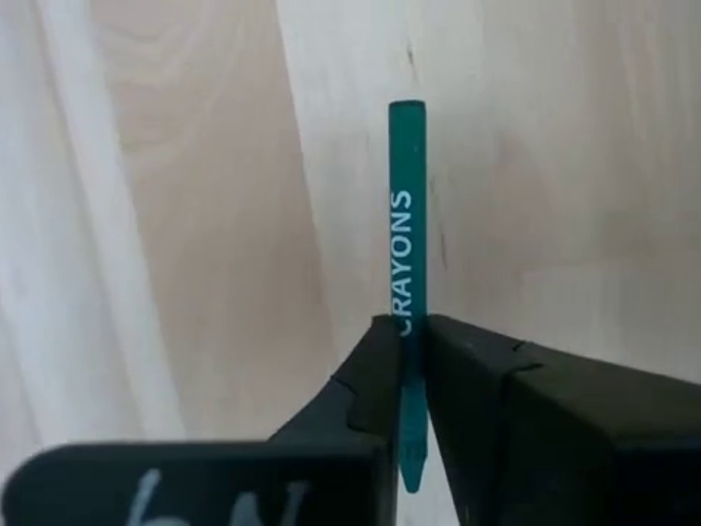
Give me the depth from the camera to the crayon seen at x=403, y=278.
Roughly 4.1 inches.
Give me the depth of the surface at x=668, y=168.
Roughly 4.2 inches.
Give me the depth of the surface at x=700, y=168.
Roughly 4.2 inches.
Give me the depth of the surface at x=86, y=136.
Roughly 5.1 inches.
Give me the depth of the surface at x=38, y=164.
Roughly 5.3 inches.
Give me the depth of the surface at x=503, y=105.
Roughly 4.4 inches.
